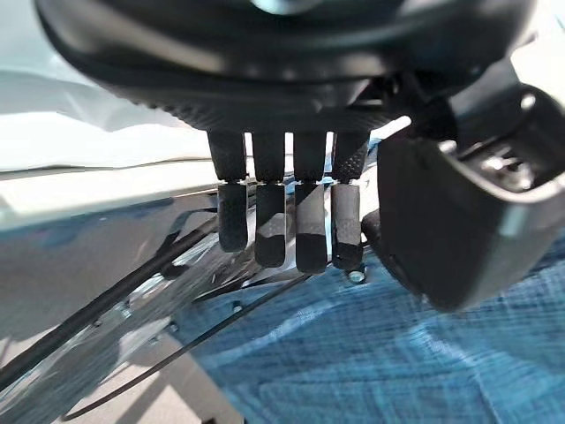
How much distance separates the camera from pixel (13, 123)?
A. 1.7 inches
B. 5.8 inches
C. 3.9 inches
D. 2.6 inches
B
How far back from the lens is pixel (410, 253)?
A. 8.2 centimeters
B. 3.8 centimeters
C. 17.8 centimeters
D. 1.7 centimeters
A
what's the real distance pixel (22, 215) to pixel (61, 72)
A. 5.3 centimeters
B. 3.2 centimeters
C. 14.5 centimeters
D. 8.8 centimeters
D
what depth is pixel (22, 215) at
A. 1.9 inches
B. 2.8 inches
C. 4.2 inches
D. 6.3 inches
D
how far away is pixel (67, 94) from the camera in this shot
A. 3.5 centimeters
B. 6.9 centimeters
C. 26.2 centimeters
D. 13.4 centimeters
D
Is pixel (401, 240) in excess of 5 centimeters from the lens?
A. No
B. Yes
B
